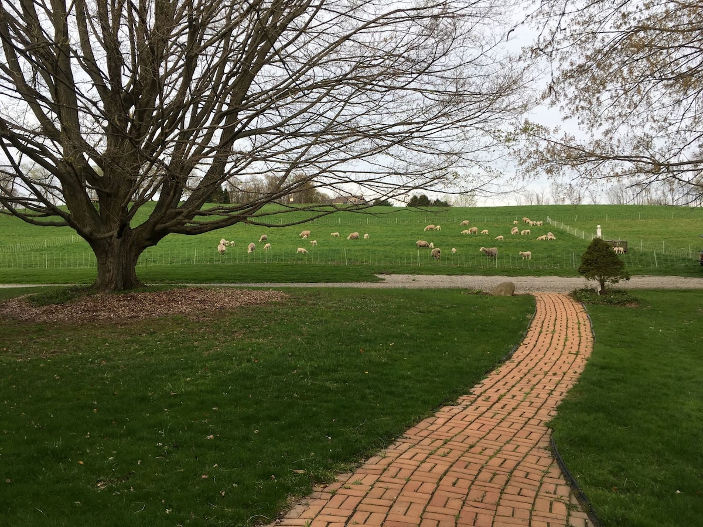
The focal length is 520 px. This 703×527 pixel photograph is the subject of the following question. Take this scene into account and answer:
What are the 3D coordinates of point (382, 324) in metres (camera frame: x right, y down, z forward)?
(0.69, 1.36, 11.44)

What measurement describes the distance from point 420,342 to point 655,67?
6334mm

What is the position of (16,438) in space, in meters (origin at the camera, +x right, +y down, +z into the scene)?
(-3.21, 1.68, 4.95)

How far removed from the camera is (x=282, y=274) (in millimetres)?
24953

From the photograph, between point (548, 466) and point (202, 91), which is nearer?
point (548, 466)

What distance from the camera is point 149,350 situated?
8.76 metres

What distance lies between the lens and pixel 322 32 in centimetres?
1076

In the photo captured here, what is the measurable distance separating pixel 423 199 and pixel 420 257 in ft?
66.0

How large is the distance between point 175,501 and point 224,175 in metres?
7.90

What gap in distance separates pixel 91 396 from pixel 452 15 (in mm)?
8861

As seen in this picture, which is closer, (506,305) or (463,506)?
(463,506)

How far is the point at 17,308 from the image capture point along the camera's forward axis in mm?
13086

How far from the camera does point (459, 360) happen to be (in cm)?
878

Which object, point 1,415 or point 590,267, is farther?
point 590,267

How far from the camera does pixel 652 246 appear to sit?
123ft

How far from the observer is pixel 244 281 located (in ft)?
75.7

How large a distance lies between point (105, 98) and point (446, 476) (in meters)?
10.7

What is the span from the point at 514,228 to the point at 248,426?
4142 centimetres

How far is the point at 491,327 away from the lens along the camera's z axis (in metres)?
11.8

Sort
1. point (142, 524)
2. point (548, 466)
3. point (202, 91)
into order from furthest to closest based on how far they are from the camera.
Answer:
point (202, 91) > point (548, 466) > point (142, 524)

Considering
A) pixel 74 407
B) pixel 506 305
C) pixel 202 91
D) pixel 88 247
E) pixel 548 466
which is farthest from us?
pixel 88 247

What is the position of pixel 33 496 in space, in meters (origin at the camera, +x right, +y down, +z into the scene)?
(-2.43, 1.78, 3.95)

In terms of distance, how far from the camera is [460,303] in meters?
15.4
